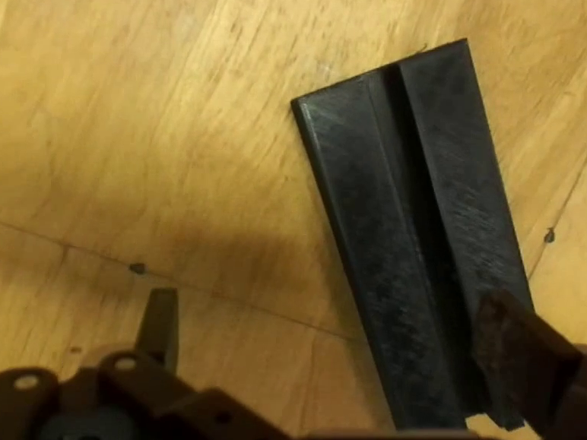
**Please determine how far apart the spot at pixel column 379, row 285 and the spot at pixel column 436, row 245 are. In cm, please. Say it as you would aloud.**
Three centimetres

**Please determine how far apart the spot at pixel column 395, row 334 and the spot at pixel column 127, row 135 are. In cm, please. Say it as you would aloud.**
Thirteen centimetres

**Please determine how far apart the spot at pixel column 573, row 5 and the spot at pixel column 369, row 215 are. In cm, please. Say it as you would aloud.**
Eleven centimetres

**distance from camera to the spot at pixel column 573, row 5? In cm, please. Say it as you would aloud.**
Twenty-three centimetres

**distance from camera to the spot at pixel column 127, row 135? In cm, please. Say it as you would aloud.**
Twenty-one centimetres

